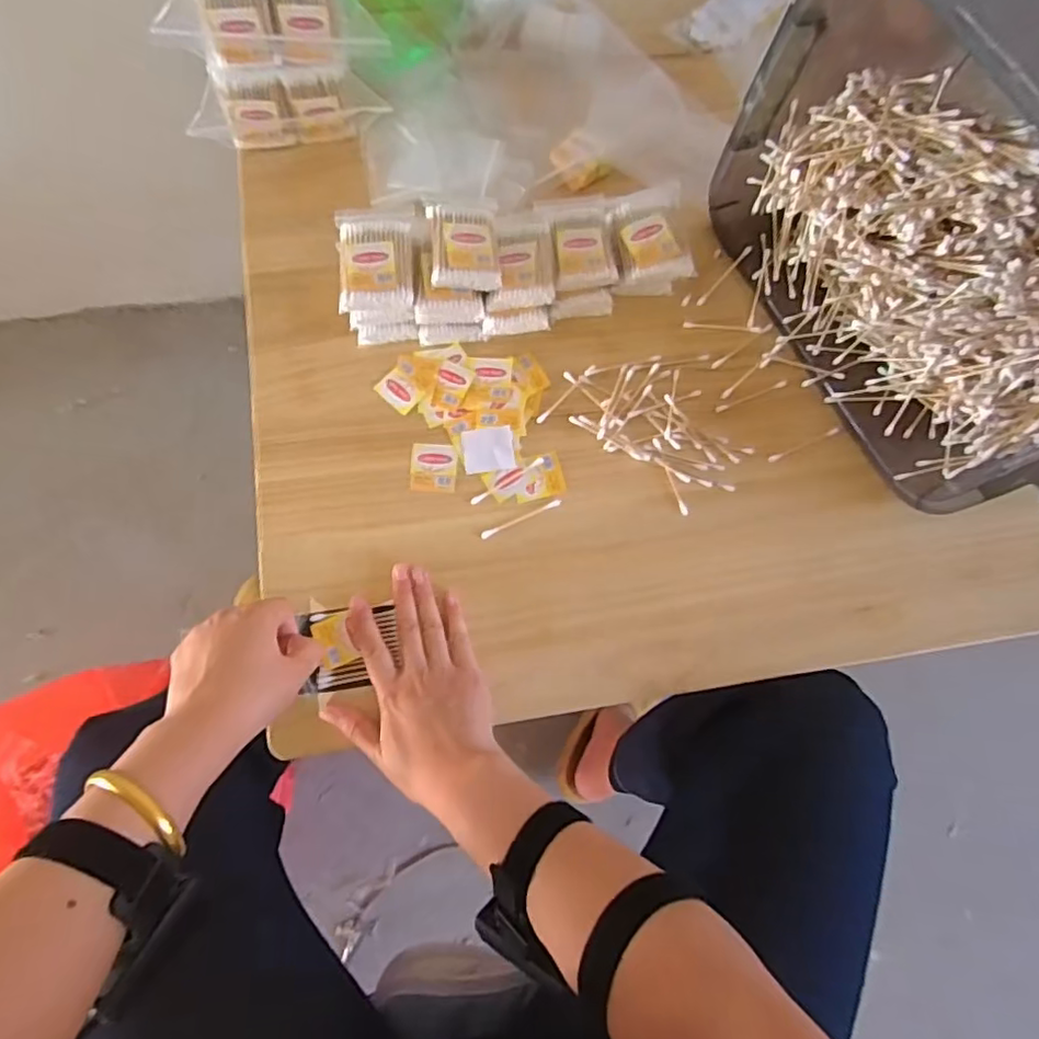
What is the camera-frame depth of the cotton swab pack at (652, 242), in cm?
57.4
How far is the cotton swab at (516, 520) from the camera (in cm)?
54.7
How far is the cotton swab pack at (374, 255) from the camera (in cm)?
53.8
